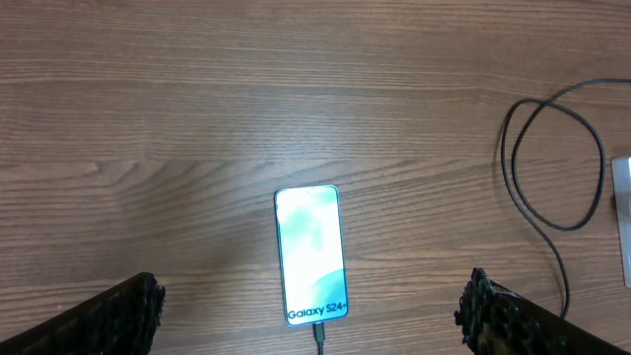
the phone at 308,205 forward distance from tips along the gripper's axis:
254 mm
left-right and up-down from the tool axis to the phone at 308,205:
10 mm left and 123 mm down
